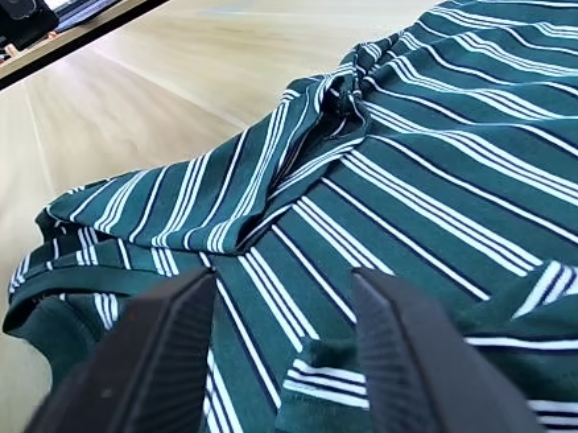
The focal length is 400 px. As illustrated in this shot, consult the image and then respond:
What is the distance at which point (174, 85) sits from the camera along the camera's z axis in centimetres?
42.3

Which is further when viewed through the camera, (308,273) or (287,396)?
(308,273)

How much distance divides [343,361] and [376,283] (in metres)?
0.048

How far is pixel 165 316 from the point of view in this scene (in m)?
0.074

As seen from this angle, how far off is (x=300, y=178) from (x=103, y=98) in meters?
0.392

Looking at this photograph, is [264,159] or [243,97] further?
[243,97]

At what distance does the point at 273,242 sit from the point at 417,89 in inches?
5.05

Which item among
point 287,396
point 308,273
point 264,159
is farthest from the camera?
point 264,159

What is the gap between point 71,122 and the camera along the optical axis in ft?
1.549

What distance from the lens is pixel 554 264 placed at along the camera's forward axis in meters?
0.122

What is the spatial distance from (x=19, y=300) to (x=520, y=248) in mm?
217

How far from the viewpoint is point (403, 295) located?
0.269 ft

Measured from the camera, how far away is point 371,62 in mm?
268

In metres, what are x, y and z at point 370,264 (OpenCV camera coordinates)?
(0.031, 0.019, 0.154)

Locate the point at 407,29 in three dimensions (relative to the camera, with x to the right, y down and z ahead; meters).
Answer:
(0.083, -0.131, 0.291)

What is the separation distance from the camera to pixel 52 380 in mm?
167

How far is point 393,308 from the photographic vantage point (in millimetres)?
77

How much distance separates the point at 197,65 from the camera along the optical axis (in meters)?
0.439

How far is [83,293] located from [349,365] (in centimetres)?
13.4

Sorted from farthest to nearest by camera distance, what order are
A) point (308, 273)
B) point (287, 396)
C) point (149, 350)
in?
point (308, 273)
point (287, 396)
point (149, 350)

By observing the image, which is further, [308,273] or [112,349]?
[308,273]

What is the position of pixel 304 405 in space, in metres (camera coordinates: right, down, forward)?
(0.005, 0.058, 0.119)

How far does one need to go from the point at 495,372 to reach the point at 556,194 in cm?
11.0
